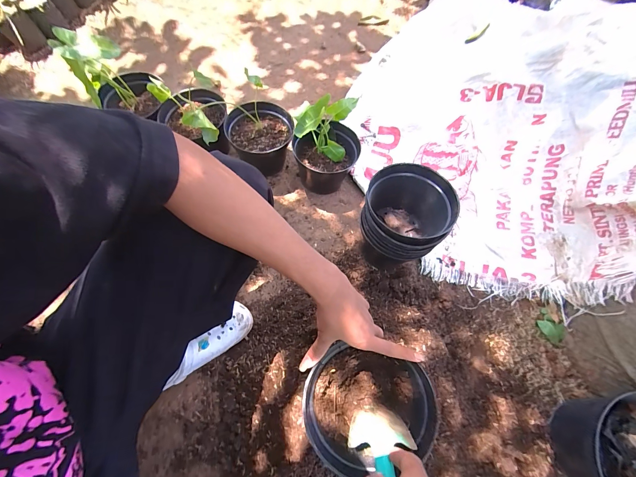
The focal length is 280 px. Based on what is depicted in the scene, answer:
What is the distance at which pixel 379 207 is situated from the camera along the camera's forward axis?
2.251 ft

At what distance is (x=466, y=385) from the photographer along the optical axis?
621 mm

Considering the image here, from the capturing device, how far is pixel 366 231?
59.9 centimetres

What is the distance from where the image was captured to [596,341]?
592mm

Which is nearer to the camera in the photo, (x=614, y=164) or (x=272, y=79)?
(x=614, y=164)

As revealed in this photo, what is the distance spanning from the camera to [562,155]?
74.9cm

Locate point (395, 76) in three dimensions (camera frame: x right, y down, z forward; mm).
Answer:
(298, -629, 1093)

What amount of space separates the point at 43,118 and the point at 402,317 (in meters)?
0.631

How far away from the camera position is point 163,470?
53.1 centimetres

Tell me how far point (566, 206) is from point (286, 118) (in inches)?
30.85

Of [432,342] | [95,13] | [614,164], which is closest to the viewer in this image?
[432,342]

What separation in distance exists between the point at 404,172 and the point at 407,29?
98.3 cm

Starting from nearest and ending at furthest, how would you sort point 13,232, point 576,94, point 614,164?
point 13,232 < point 614,164 < point 576,94

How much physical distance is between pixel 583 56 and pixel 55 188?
1078 mm

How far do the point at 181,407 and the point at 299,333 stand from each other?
283 mm

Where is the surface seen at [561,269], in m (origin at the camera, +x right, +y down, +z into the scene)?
(0.605, 0.076, 0.703)

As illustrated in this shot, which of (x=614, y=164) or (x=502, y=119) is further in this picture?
(x=502, y=119)

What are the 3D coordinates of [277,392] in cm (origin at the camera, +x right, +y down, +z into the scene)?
(-7.5, 28.6, 52.3)

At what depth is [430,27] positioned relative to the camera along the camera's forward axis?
3.836ft

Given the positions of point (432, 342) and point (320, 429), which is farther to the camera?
point (432, 342)

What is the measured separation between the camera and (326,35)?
3.853 feet

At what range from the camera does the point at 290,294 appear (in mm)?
667

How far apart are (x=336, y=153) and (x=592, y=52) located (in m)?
0.679
